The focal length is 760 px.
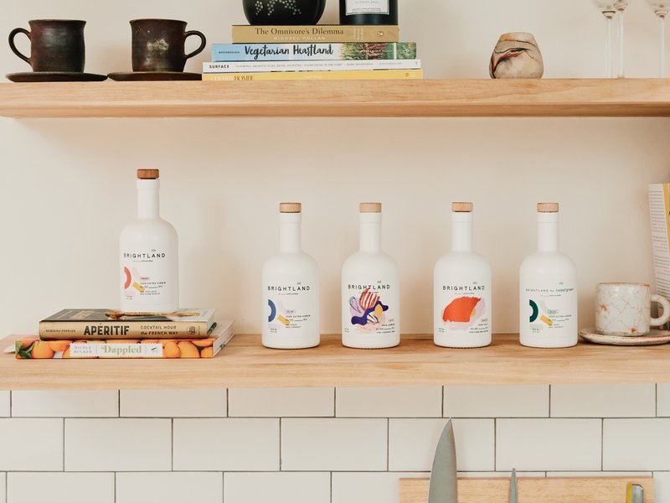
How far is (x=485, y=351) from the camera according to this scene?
1.22 meters

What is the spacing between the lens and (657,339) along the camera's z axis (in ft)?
4.08

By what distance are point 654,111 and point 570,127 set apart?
0.48 ft

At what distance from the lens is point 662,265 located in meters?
1.34

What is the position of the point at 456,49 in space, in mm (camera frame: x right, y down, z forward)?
(220, -367, 1386)

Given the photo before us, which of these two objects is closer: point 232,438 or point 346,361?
point 346,361

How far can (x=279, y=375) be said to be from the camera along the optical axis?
3.71 ft

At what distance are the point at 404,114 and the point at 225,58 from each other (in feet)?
1.13

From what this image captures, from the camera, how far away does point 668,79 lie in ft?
3.77

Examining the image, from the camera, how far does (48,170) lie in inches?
54.7

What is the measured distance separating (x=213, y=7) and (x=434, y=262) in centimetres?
61

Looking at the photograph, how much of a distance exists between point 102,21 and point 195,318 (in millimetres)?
580

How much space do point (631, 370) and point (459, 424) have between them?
37 centimetres

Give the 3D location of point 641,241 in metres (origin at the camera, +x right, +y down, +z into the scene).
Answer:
(0.56, -0.02, 1.41)

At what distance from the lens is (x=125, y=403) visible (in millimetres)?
1409

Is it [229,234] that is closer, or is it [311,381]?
[311,381]

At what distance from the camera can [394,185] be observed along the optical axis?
140 cm

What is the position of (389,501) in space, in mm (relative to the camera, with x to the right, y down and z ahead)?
(100, 462, 1411)

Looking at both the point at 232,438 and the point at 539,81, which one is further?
the point at 232,438

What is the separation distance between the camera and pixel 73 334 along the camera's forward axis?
119 centimetres

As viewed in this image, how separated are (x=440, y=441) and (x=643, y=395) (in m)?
0.39
